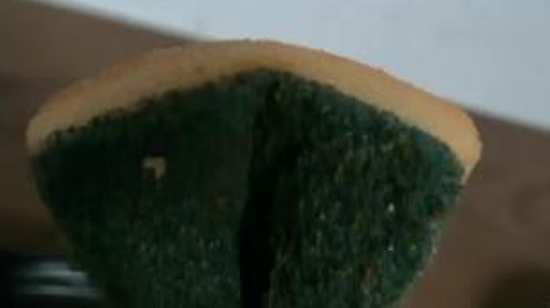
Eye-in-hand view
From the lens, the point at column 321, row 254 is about 6.8 cm away.
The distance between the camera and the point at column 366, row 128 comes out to 6.5 cm.
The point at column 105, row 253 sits 6.8 cm from the camera.
